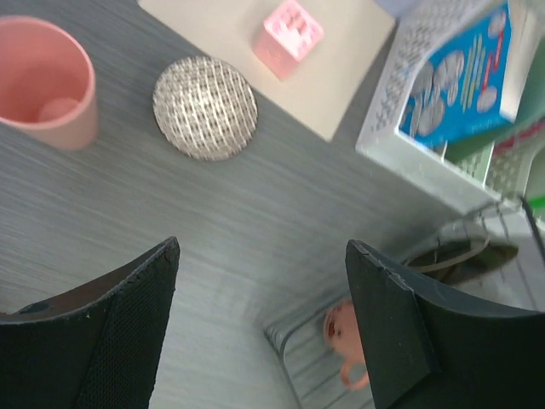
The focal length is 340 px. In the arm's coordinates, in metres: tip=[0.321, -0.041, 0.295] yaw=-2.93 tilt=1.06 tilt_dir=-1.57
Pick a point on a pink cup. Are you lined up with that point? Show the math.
Pink cup: pixel (48, 84)
Spot straight below the gripper: (188, 251)
Gap right in the image ~ -0.150 m
Gap up in the image ~ 0.165 m
Image right, in the arm's axes = (cos(yaw), sin(yaw)) = (cos(-2.93), sin(-2.93)) = (-0.978, -0.210)
Image up, in the arm's axes = (-sin(yaw), cos(yaw)) = (0.210, -0.978)
Move = gap right * image right + gap up * image up = -0.150 * (-0.978, -0.210) + 0.165 * (0.210, -0.978) = (0.181, -0.130) m
Target = tip + move = (0.321, -0.041) + (0.181, -0.130) = (0.502, -0.171) m
Distance to move = sqrt(0.181**2 + (-0.130)**2) = 0.223 m
Lined up (within 0.02 m)? 0.223 >= 0.02, so no
